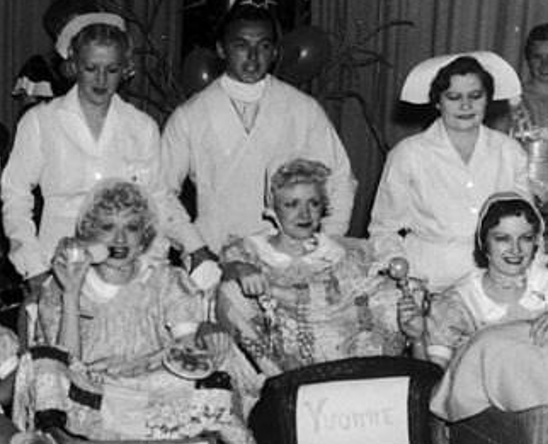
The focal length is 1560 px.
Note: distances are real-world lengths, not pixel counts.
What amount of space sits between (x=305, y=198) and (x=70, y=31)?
1202mm

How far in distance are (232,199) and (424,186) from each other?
0.95m

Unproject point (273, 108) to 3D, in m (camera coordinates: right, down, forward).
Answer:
(0.00, -0.46, 6.27)

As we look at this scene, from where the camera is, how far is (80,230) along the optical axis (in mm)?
5149

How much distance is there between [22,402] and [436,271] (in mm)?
1648

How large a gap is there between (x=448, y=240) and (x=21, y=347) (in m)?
1.61

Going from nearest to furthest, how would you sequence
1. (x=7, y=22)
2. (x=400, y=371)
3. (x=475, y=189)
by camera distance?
(x=400, y=371) < (x=475, y=189) < (x=7, y=22)

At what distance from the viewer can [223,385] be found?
15.7 ft

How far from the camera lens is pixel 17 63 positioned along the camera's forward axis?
9.98m

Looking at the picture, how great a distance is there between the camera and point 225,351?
4986 millimetres

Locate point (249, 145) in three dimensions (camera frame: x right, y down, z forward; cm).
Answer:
(-10, -31, 624)

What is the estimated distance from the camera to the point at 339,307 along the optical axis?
5.37m

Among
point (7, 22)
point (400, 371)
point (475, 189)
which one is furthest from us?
point (7, 22)

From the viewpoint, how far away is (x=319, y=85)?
9.68 metres

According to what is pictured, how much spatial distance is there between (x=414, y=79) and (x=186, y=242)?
1.02m

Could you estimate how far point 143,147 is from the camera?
19.2ft

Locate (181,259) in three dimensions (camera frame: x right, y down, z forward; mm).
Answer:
(-361, 146, 6061)

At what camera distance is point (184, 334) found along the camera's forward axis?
5.06 metres

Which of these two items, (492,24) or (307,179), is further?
(492,24)

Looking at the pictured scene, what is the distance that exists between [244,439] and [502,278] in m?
1.04

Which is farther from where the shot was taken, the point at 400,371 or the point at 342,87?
the point at 342,87

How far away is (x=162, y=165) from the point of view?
6.05 metres

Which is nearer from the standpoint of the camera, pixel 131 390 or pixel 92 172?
pixel 131 390
